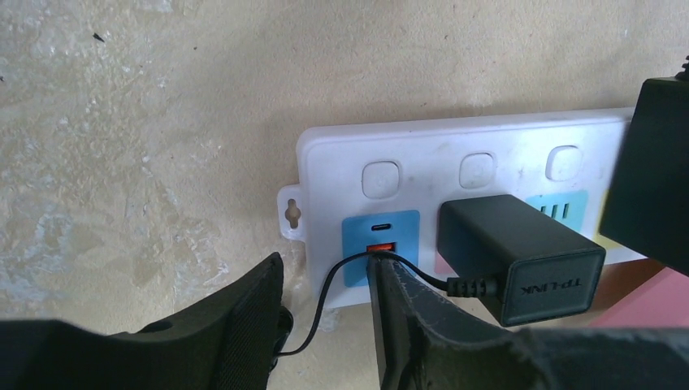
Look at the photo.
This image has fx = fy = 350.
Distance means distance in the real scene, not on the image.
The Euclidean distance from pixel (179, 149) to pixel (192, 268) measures 5.9 centimetres.
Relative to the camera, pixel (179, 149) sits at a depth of 15.0 centimetres.
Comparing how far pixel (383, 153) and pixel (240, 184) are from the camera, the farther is pixel (240, 184).
